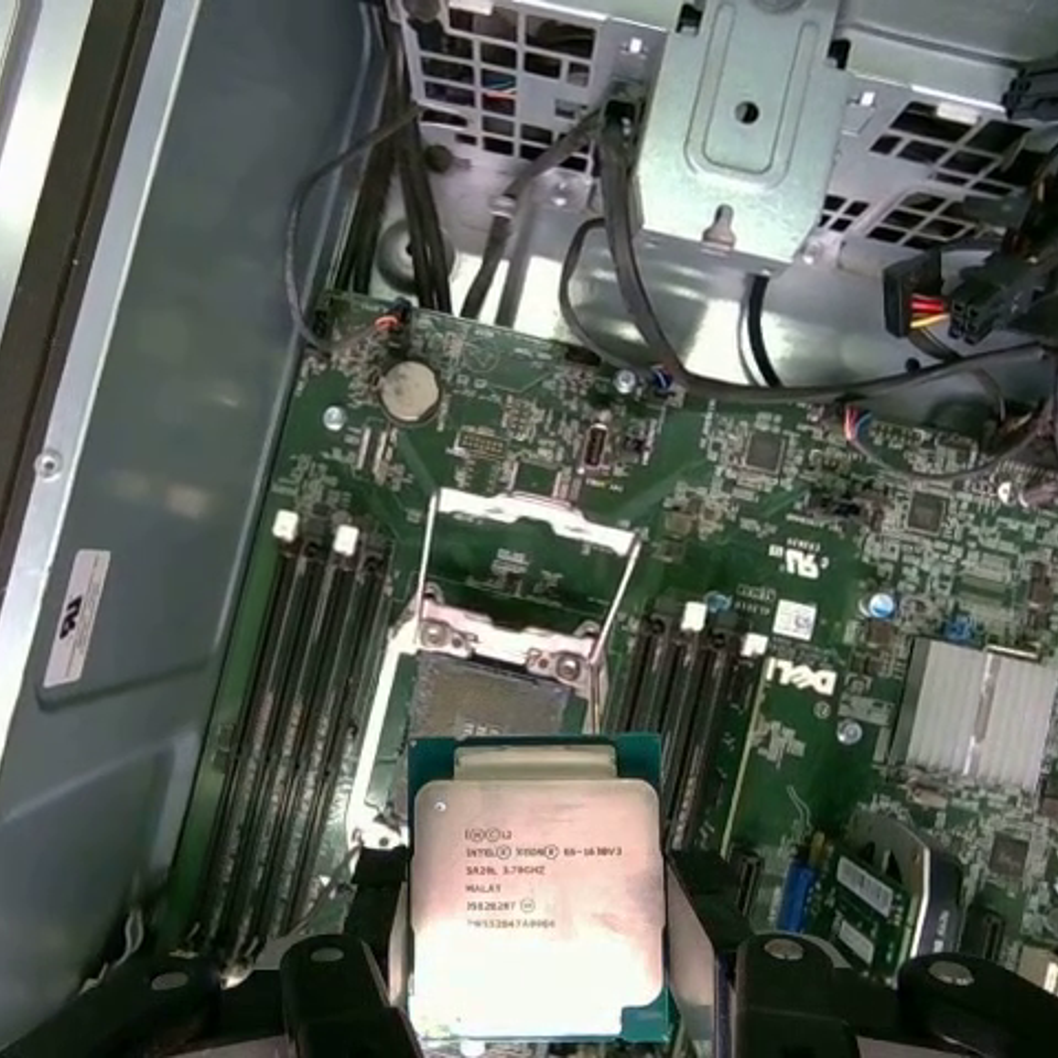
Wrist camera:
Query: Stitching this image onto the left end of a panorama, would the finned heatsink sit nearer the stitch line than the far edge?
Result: Yes
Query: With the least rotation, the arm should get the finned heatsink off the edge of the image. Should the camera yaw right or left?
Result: Left
